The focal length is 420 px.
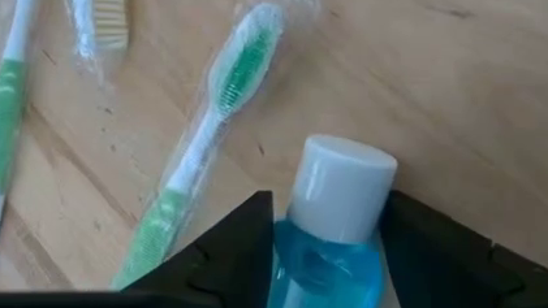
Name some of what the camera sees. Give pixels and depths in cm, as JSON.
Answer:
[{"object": "white cap", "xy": [342, 190], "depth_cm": 8.9}, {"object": "wrapped slim toothbrushes", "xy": [194, 152], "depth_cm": 13.2}]

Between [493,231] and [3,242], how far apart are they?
0.199 metres

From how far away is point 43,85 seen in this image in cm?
16.7

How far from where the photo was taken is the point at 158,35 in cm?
13.6

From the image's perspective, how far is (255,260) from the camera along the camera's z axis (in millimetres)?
78

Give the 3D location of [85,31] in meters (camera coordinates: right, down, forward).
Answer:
(-0.062, -0.040, 0.139)

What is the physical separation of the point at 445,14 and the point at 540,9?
0.019 m

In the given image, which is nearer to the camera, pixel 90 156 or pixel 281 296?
pixel 281 296

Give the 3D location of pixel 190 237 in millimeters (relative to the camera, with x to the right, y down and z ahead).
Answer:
(-27, 27, 140)

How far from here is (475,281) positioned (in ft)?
0.207

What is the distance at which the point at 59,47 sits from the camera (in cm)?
15.9

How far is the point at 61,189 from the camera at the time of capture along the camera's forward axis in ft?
0.554

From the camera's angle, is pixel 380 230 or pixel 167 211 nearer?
pixel 380 230

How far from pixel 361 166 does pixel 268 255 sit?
0.028m

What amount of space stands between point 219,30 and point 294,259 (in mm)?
70

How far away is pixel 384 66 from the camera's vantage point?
0.103m

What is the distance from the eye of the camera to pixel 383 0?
101 mm

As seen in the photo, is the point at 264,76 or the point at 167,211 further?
the point at 167,211
